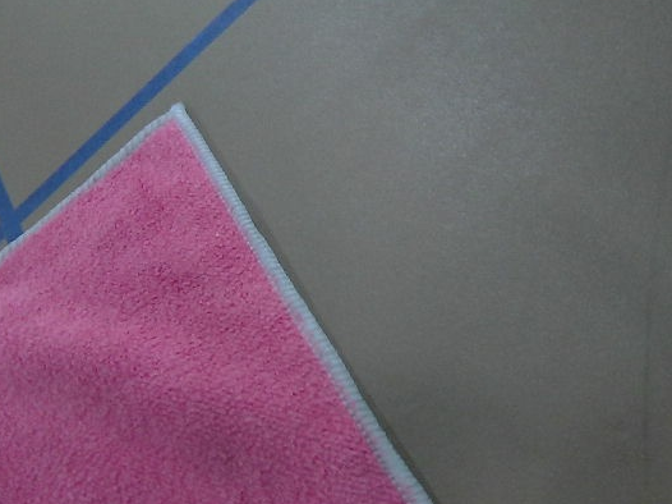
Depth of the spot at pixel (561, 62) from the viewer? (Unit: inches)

7.9 inches

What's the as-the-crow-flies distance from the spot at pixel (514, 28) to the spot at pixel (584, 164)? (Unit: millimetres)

61 millimetres

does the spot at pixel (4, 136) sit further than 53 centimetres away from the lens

no

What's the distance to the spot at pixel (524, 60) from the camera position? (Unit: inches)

8.2 inches

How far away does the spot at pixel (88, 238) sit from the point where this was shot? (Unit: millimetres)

262 millimetres

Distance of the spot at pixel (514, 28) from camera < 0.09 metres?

no

